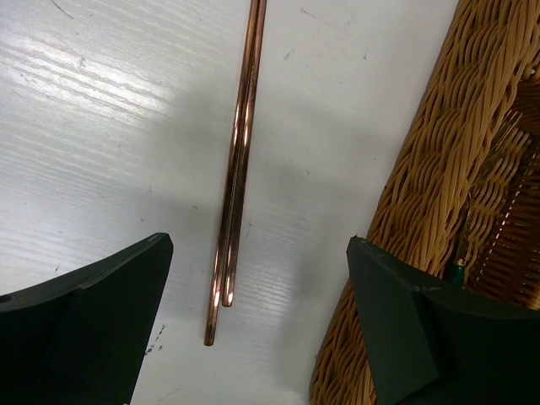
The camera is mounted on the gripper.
The depth of the spot at (245, 342) is 22.8 centimetres.
The direct distance between the spot at (256, 29) and the spot at (156, 338) works out to 19.5 centimetres.
Measured from the camera, the spot at (89, 328) is 8.5 centimetres away.
As the crow flies, the spot at (118, 334) to the spot at (245, 342) is 14.1 centimetres.
Measured point to point, the spot at (89, 328) and the spot at (461, 326) are 8.7 centimetres apart.
Looking through the camera, the spot at (256, 29) is about 18.3 centimetres away.
The spot at (188, 327) lies at roughly 21.4 centimetres from the camera.
The distance between the lens and the spot at (118, 334) is 10.2 centimetres.
